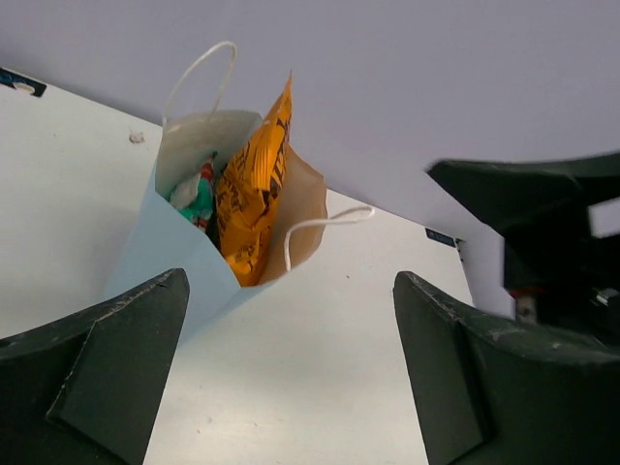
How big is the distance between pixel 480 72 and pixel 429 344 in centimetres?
67.4

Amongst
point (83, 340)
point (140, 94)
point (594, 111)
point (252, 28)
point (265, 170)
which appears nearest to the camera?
point (83, 340)

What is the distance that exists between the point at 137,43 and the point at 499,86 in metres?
0.612

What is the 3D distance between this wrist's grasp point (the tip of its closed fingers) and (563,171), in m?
0.157

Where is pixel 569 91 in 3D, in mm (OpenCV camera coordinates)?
(480, -261, 677)

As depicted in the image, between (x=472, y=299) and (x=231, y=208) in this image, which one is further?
(x=472, y=299)

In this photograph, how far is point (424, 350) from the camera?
0.363 feet

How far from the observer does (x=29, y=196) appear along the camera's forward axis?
1.722ft

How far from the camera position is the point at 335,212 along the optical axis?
2.771ft

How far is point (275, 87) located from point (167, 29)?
0.190m

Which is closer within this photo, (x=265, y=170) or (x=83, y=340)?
(x=83, y=340)

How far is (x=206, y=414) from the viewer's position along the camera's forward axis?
1.655 feet

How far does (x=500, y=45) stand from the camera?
0.603m

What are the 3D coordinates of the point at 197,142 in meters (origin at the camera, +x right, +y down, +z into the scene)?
(-0.118, -0.104, 0.424)

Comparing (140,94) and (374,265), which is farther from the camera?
(374,265)

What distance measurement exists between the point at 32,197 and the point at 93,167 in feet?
0.329

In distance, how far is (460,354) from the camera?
8.6cm

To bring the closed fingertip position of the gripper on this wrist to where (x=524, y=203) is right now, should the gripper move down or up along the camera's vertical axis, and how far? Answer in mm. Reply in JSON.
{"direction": "up", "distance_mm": 35}

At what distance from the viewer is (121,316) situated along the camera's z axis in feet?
0.323

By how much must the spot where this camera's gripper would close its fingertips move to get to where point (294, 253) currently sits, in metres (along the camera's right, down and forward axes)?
(-0.004, 0.001, 0.246)

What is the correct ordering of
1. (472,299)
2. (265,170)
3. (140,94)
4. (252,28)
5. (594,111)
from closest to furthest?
(265,170)
(252,28)
(140,94)
(594,111)
(472,299)

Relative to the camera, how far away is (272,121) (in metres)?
0.333

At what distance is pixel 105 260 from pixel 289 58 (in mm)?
421

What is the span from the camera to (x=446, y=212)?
966mm

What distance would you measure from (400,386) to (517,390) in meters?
0.693

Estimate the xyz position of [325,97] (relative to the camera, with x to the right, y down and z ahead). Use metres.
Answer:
(0.042, -0.248, 0.678)

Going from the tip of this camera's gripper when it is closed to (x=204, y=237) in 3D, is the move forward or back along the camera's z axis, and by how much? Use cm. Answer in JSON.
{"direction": "forward", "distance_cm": 16.9}
